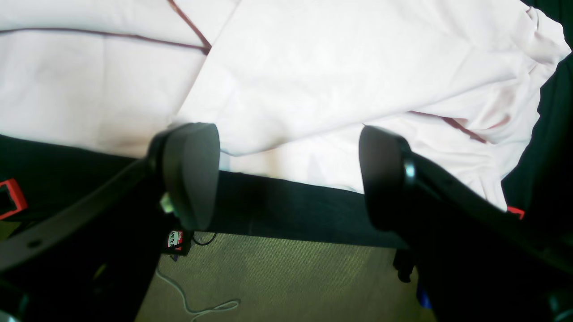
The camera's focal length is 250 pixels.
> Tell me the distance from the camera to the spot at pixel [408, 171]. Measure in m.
Approximately 0.072 m
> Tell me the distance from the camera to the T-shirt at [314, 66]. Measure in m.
Approximately 0.175 m
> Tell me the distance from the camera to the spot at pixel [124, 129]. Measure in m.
Approximately 0.190 m
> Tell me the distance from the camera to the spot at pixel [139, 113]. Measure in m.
Approximately 0.187 m
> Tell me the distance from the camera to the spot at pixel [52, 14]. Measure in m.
Approximately 0.161 m
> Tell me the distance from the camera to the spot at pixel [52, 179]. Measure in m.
Approximately 0.197 m
